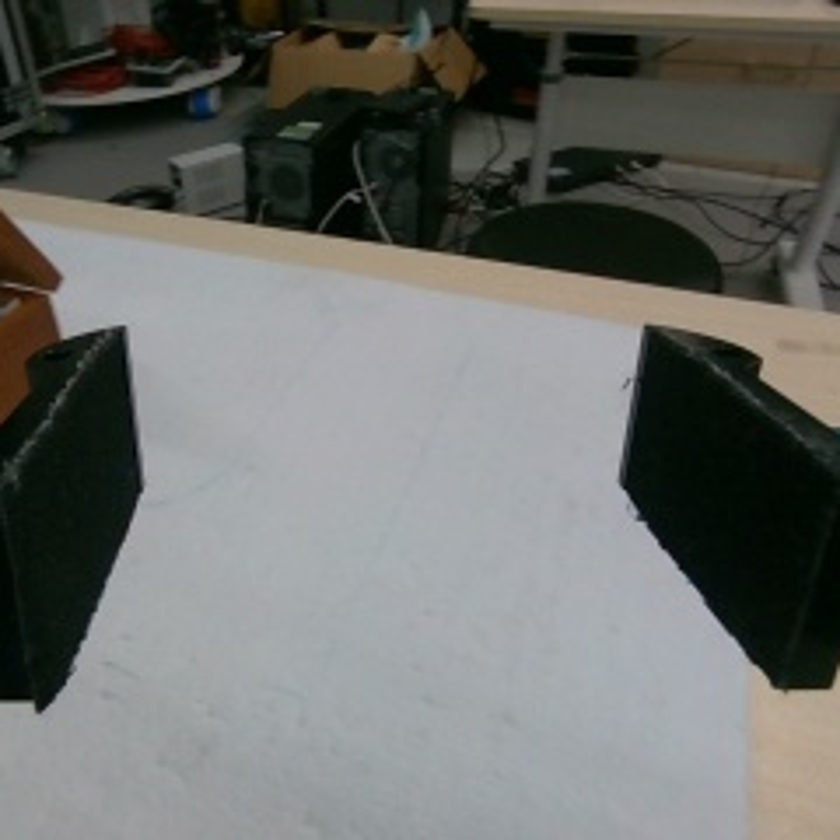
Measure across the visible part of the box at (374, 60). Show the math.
Real size: about 70.3 cm
Opposite edges: (269, 65), (472, 57)
Size in the image = sqrt((472 - 269)^2 + (65 - 57)^2) = 203 px
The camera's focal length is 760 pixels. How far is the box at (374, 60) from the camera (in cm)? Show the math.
Distance = focal length * real size / size in the image = 760 * 70.3 / 203 = 263.2 cm
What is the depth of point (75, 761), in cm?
21.8
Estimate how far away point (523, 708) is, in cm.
22.6
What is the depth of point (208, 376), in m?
0.36
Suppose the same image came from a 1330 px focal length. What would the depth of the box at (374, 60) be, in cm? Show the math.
Distance = focal length * real size / size in the image = 1330 * 70.3 / 203 = 460.6 cm
